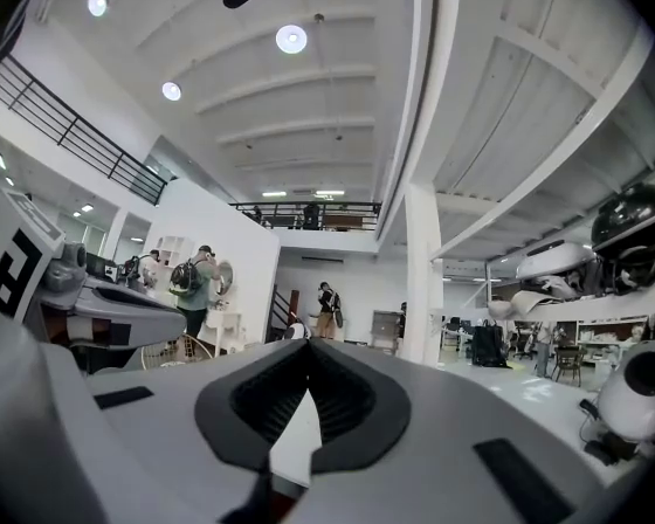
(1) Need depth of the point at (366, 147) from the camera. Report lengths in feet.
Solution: 16.1 feet
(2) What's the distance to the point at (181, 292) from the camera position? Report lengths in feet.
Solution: 5.7 feet
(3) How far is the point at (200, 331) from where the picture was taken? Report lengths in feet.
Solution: 7.3 feet
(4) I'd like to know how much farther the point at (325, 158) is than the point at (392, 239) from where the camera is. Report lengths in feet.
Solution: 7.8 feet
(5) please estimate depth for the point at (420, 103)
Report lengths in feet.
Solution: 3.3 feet
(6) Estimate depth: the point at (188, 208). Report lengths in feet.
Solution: 10.0 feet
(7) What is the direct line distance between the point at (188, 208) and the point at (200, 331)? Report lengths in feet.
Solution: 8.6 feet
